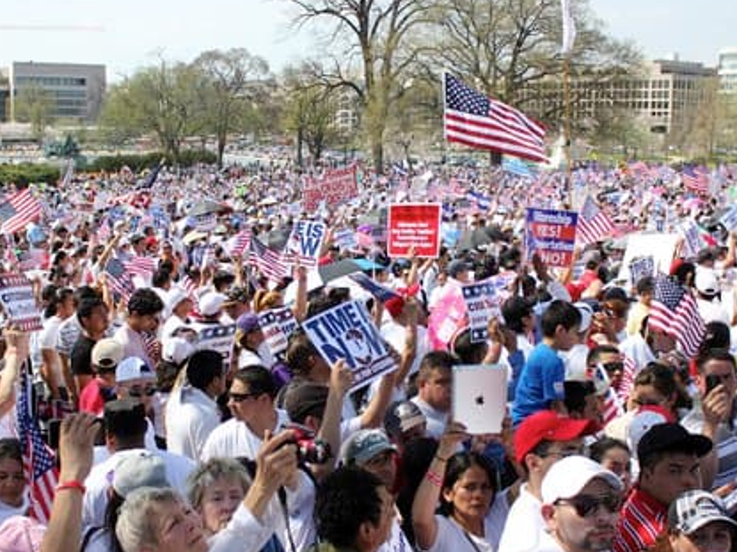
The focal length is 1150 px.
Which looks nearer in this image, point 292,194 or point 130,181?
point 292,194

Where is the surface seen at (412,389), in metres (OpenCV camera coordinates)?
(0.28, 0.73, 7.37)

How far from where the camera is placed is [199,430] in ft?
20.6

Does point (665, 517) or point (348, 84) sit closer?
point (665, 517)

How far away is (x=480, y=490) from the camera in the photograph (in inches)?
186

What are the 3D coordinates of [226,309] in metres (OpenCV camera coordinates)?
(-1.28, 0.30, 10.39)

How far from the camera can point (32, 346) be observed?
9.53 meters

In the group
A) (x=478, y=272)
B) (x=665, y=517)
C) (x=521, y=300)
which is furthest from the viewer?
(x=478, y=272)

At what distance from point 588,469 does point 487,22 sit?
5795 cm

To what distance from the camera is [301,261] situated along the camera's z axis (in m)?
11.8

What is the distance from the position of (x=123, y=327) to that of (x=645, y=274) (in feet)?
17.5

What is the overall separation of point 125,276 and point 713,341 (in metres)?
7.16

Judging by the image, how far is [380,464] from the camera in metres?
4.82

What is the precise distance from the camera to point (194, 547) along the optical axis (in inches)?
145

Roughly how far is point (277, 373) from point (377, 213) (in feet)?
58.1

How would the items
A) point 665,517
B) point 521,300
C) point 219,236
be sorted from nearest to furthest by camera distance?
point 665,517
point 521,300
point 219,236

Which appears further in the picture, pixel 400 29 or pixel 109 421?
pixel 400 29

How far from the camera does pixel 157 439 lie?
738 cm

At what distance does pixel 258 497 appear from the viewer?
3.47 meters

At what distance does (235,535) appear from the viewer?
3446mm

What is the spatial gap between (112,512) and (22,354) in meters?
2.48

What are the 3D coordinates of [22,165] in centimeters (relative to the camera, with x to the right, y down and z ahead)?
(-2001, -636, 6689)

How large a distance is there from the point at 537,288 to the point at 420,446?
7.02 meters
